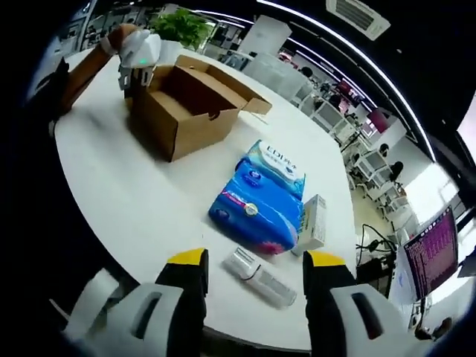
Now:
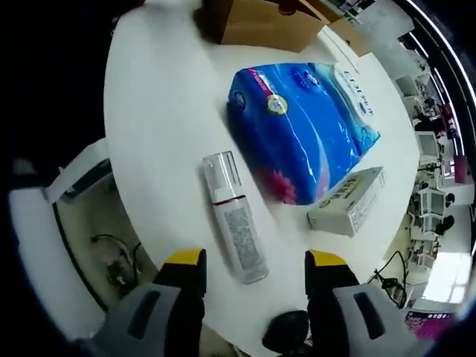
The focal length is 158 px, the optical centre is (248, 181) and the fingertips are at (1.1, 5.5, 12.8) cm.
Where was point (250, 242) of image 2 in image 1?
[278, 283]
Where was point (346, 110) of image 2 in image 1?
[281, 180]
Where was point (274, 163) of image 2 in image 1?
[262, 239]
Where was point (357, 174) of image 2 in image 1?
[304, 208]
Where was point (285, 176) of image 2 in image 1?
[272, 242]
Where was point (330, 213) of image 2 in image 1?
[303, 243]
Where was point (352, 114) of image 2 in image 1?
[285, 180]
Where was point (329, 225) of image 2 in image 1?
[307, 248]
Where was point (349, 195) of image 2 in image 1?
[307, 226]
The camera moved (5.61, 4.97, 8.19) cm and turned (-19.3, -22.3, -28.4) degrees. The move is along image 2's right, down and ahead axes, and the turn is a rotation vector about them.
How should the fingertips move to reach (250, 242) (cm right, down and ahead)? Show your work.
Same point in image 1: (278, 283)
Lens distortion: too large to triangulate
Estimated depth ≈ 12.6 cm
Right of the camera ≈ 0.2 cm
Down from the camera ≈ 5.2 cm
Offset = (right, down, depth) - fingertips = (0.2, 5.2, 12.6) - (1.1, 5.5, 12.8) = (-0.9, -0.3, -0.2) cm
Is that point where the fingertips would close? yes
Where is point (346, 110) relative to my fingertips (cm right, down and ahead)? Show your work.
Same point in image 1: (281, 180)
Lens distortion: too large to triangulate
Estimated depth ≈ 14.1 cm
Right of the camera ≈ 11.1 cm
Down from the camera ≈ -8.1 cm
Offset = (right, down, depth) - fingertips = (11.1, -8.1, 14.1) - (1.1, 5.5, 12.8) = (10.0, -13.6, 1.3) cm
Is that point where the fingertips would close? no
